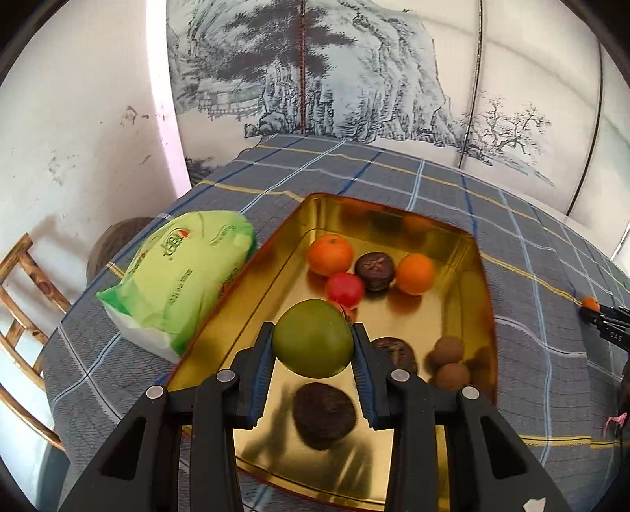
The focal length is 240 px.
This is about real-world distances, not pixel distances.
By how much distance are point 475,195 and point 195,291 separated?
496 mm

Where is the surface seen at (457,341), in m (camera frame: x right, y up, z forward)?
(0.108, -0.056, 0.151)

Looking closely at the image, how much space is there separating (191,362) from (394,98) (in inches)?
28.60

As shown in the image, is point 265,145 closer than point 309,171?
No

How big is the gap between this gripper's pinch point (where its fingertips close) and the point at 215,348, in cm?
6.8

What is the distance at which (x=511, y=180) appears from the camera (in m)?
0.543

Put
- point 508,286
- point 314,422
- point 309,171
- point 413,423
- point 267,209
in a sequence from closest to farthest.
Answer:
1. point 413,423
2. point 314,422
3. point 508,286
4. point 267,209
5. point 309,171

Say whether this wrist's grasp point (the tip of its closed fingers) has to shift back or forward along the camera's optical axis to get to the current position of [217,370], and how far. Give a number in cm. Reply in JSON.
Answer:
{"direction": "forward", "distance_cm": 1.9}

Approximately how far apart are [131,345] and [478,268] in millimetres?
311

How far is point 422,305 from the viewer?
205 millimetres

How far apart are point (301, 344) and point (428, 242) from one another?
0.195 meters

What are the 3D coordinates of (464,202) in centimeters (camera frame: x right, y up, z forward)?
(26.9, 11.6, 36.0)

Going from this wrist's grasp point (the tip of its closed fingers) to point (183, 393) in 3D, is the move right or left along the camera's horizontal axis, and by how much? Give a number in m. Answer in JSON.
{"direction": "left", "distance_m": 0.045}

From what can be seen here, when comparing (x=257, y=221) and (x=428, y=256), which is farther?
(x=257, y=221)

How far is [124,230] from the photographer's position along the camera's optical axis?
625 mm

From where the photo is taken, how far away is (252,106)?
0.621 m

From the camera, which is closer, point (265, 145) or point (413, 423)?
point (413, 423)

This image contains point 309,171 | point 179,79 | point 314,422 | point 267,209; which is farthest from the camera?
point 179,79

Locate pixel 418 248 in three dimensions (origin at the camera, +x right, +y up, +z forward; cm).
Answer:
(11.2, 2.0, 24.2)

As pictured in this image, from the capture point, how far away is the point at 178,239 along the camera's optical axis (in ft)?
0.524

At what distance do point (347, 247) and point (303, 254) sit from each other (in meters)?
0.053

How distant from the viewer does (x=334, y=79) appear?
52.3 centimetres

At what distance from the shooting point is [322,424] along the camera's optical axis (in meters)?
0.108

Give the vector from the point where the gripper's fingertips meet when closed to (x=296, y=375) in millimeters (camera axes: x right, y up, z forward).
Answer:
(-12, -42, 30)

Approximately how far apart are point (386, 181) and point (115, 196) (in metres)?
0.850

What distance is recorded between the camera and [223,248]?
181 millimetres

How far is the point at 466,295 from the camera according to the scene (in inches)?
7.39
